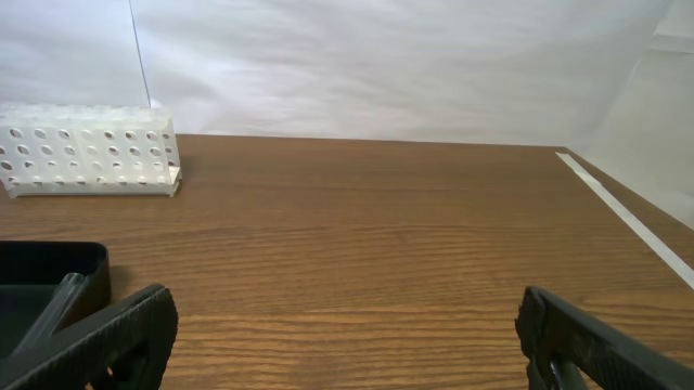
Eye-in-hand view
- the tray seen at [54, 258] horizontal side vs hand: Left.
- fingertip plane to the tray seen at [54, 258]: 162mm.
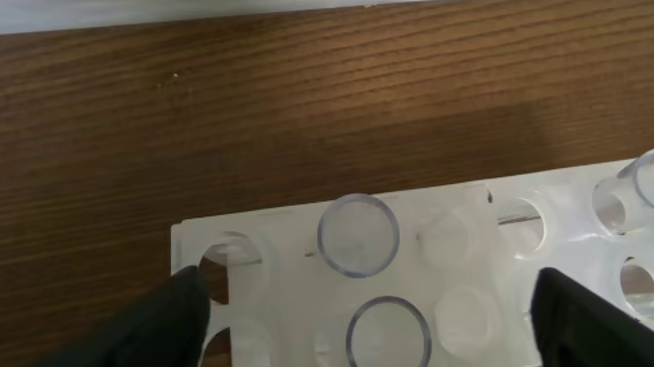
- fingertip plane to the test tubes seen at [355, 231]: 30mm.
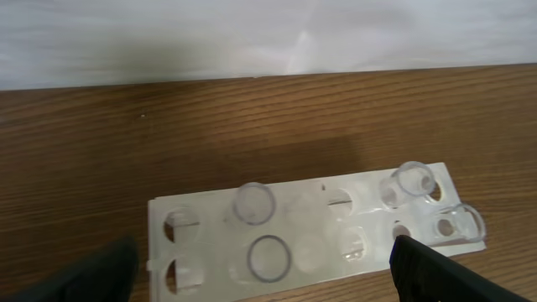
- fingertip plane to the rack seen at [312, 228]: 43mm.
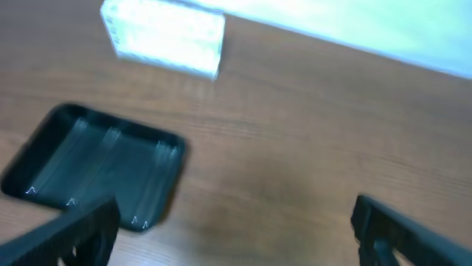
- fingertip plane to the rack seen at [163, 37]: 330mm.
